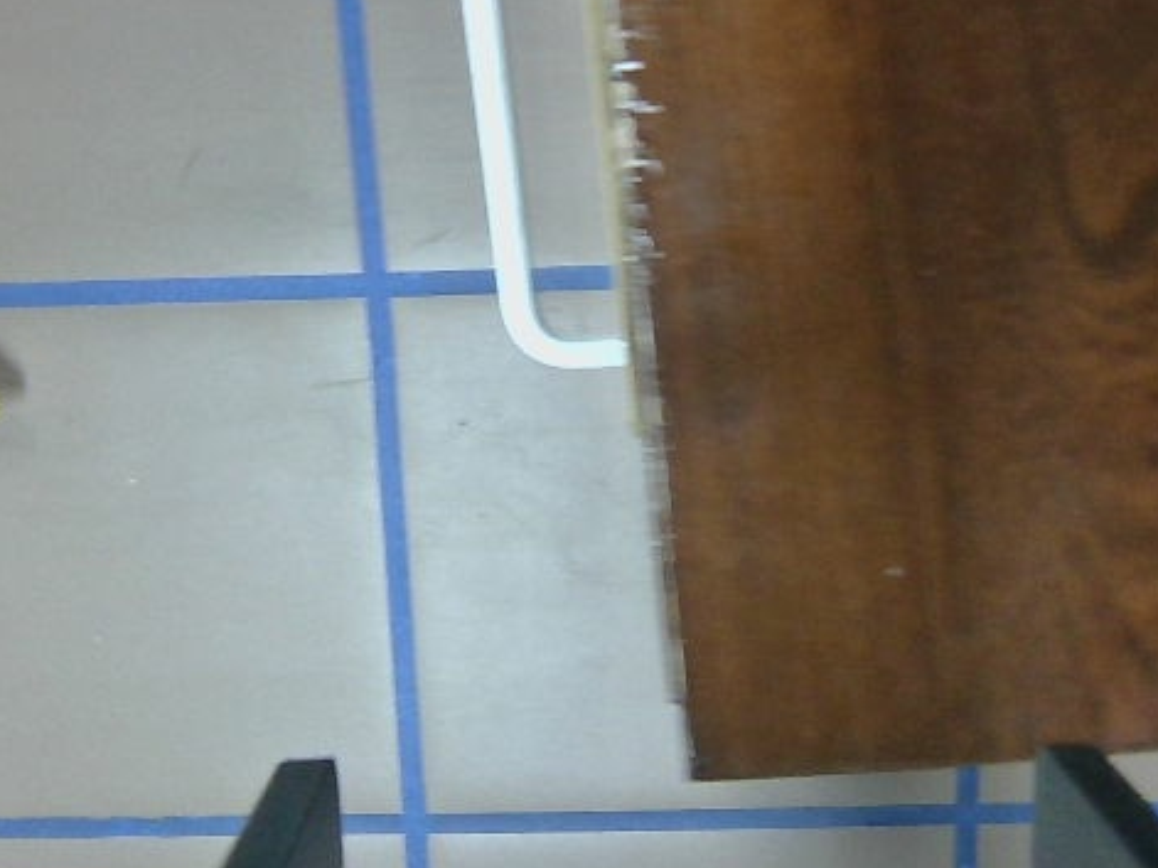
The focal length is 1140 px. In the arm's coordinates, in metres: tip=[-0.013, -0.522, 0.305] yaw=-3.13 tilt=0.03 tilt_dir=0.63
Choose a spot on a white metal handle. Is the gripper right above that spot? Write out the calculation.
White metal handle: at (524, 308)
Going straight down, the gripper lands at: (656, 562)
Offset right in the picture ≈ -0.046 m
Offset up in the picture ≈ 0.044 m
Picture right, in the arm's axes = (cos(yaw), sin(yaw)) = (cos(-3.13), sin(-3.13)) = (-1.000, -0.012)
Picture up, in the arm's axes = (-sin(yaw), cos(yaw)) = (0.012, -1.000)
Move = offset right × picture right + offset up × picture up = -0.046 × (-1.000, -0.012) + 0.044 × (0.012, -1.000) = (0.047, -0.043) m
Target = tip + move = (-0.013, -0.522) + (0.047, -0.043) = (0.034, -0.565) m
Distance to move = √(0.047² + (-0.043)²) = 0.064 m
Lined up (within 0.02 m)? 0.064 ≥ 0.02, so no
